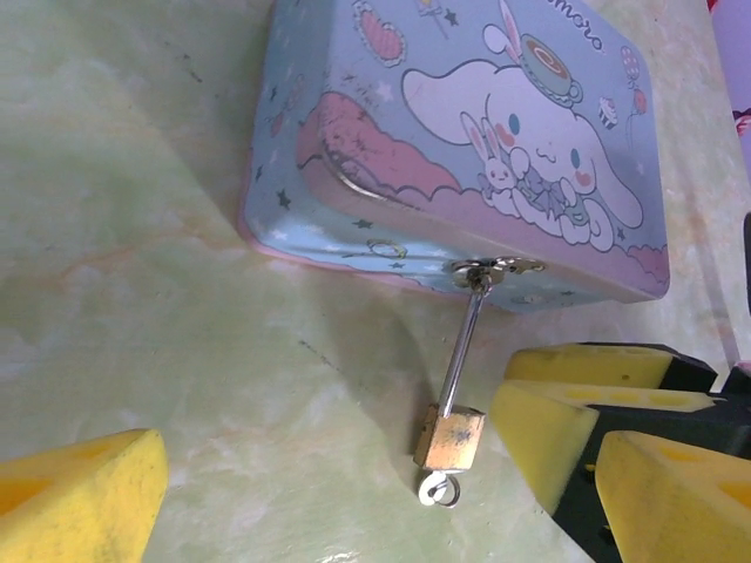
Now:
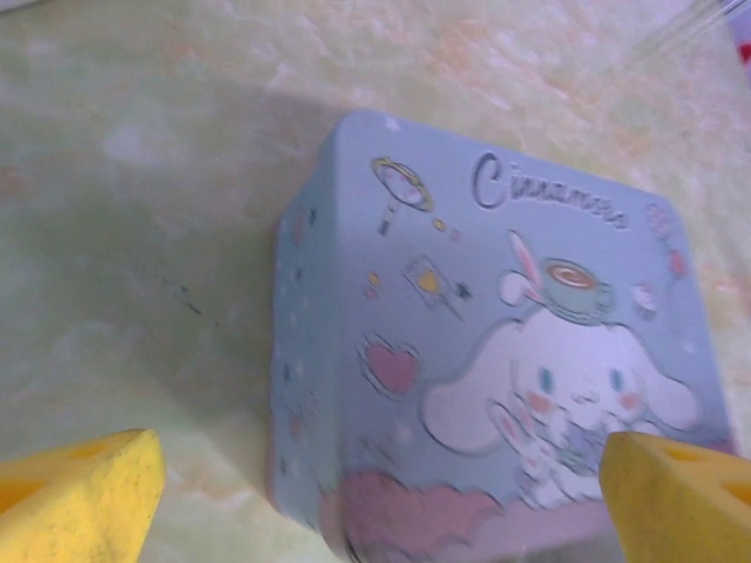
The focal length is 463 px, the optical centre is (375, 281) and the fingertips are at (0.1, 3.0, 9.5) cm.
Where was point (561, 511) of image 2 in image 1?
[513, 221]
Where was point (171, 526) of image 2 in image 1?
[170, 260]
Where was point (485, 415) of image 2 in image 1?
[457, 118]
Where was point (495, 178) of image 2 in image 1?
out of view
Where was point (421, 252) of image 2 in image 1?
out of view
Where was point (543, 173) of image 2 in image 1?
out of view
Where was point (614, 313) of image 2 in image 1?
[580, 107]
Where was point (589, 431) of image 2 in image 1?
[545, 181]
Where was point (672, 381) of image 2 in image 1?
[623, 186]
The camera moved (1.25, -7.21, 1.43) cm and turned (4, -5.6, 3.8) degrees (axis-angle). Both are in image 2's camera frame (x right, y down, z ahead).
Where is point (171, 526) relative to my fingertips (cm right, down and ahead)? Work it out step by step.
Match in image 1: (170, 260)
Lens distortion: small
With the camera's turn undone = (170, 260) rotated by (-4, 5.6, -3.8) degrees = (222, 304)
Disparity in y = 304 - 526 = -222 px
Pixels from centre = 304 - 281 = 23 px
Depth = (focal length * move down - pixels from centre * move ahead) / disparity = (463 * (-7.21) - 23 * 1.43) / (-222) = (-3338.23 - 32.89) / (-222) = -3371.12 / (-222) = 15.2 cm
Right of the camera ~ -6.8 cm
Down from the camera ~ 8.2 cm
Offset = (right, down, depth) - fingertips = (-6.8, 8.2, 15.2) - (0.1, 3.0, 9.5) = (-6.9, 5.2, 5.7) cm
Would closing now pinch that exact spot? no
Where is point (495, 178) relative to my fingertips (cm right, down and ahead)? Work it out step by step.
Match in image 1: out of view, so can't triangulate
Depth by eye ~ 15.8 cm
Right of the camera = (x - centre x) * depth / focal length = (495 - 375) * 15.8 / 463 = 4.1 cm
Down from the camera = (y - centre y) * depth / focal length = (178 - 281) * 15.8 / 463 = -3.5 cm
Offset = (right, down, depth) - fingertips = (4.1, -3.5, 15.8) - (0.1, 3.0, 9.5) = (4.0, -6.5, 6.3) cm
Would closing now pinch that exact spot? no
